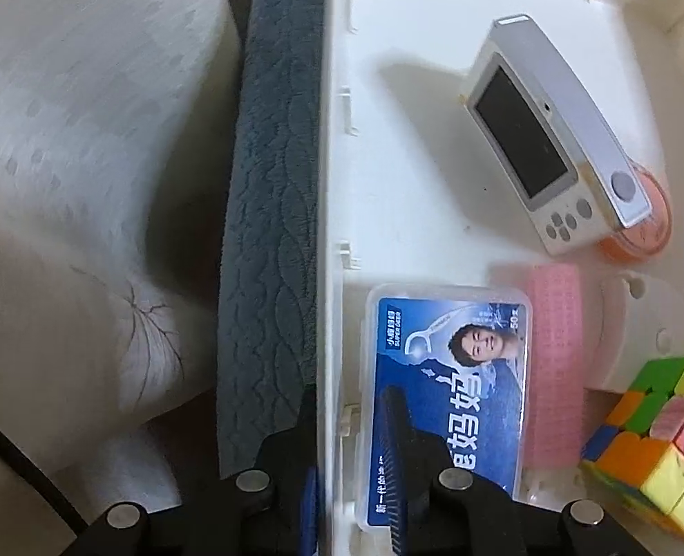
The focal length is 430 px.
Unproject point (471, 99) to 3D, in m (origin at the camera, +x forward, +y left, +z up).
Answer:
(0.453, -0.151, 0.210)

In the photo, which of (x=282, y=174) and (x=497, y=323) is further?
(x=282, y=174)

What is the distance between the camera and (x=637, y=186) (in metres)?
0.312

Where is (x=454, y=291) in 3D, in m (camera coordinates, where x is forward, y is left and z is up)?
(0.359, -0.097, -0.011)

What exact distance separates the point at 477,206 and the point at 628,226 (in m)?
0.181

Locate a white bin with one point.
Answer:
[345, 118]

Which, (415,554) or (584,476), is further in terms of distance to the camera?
(584,476)

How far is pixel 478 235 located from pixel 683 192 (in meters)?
0.352

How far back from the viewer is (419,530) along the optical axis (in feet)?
0.235

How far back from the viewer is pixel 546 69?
324 mm

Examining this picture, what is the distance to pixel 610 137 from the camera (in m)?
0.316

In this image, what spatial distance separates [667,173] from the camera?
46.6 cm

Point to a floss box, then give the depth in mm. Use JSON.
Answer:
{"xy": [448, 381], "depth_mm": 342}

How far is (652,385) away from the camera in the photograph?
0.328 m

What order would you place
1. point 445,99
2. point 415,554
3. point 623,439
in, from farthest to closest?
1. point 445,99
2. point 623,439
3. point 415,554

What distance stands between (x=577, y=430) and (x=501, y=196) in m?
0.272

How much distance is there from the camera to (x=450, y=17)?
1.626 feet

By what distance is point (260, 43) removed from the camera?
0.513m

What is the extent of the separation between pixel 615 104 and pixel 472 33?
22.9 centimetres
